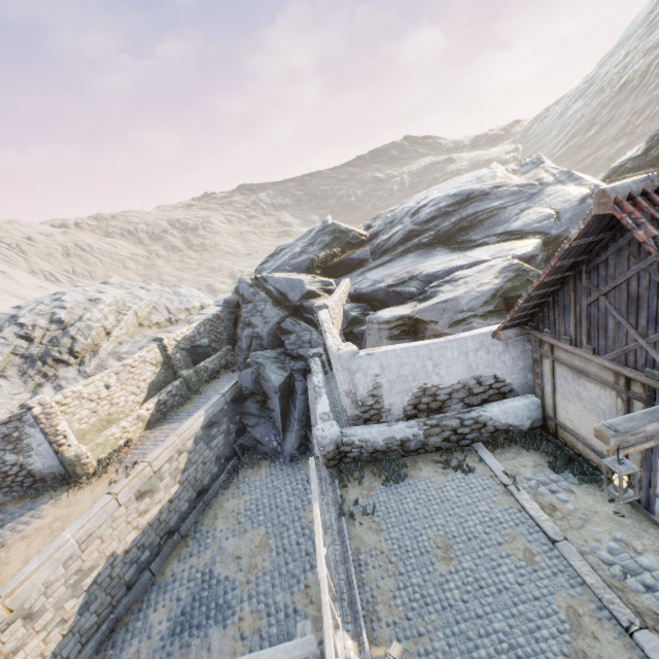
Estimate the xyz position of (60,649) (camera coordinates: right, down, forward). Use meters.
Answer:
(-7.28, 8.65, 8.91)

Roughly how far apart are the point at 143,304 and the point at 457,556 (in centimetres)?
2464

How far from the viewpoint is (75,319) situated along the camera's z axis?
20609 mm

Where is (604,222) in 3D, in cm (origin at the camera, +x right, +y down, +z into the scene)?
(397, -154, 475)

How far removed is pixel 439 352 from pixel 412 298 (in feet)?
26.1

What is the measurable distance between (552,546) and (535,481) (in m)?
1.55

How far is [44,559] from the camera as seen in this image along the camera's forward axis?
8.85m

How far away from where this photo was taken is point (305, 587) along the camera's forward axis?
9.80 meters

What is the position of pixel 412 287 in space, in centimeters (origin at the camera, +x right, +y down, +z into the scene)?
(411, -207, 1634)

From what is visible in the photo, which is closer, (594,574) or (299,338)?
(594,574)

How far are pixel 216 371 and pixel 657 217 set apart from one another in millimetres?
18607

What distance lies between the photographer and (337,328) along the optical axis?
1584cm

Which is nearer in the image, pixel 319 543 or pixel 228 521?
pixel 319 543

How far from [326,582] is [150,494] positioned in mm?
9302

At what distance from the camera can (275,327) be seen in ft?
56.3

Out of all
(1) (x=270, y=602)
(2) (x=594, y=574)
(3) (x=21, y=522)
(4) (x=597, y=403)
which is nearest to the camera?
(2) (x=594, y=574)

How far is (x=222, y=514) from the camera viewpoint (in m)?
13.3

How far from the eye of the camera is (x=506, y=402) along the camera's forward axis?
8742mm

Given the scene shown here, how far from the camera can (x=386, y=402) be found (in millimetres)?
9203

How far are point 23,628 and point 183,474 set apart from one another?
5596 millimetres

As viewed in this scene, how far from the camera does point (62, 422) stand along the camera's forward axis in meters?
12.3

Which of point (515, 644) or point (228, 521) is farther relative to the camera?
point (228, 521)

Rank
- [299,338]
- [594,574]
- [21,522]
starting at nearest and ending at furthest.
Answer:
[594,574]
[21,522]
[299,338]
